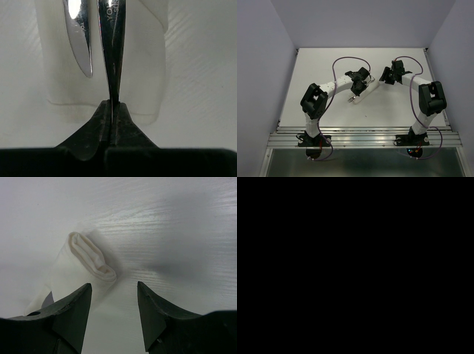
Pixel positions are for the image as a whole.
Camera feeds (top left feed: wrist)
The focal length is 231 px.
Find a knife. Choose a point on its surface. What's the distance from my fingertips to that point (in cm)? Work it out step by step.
Where the fingertips would meet: pixel (114, 105), depth ~ 14.9 cm
Knife: pixel (74, 0), depth ~ 16.1 cm
Ahead = object depth - fingertip depth = 16.1 - 14.9 = 1.2 cm
Right of the fingertips ~ -2.9 cm
Down from the fingertips ~ -7.2 cm
Straight-line distance = sqrt(ahead**2 + right**2 + down**2) = sqrt(1.2**2 + (-2.9)**2 + (-7.2)**2) = 7.9 cm
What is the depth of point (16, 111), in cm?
22.0
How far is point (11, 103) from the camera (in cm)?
21.5
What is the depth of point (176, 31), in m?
0.173
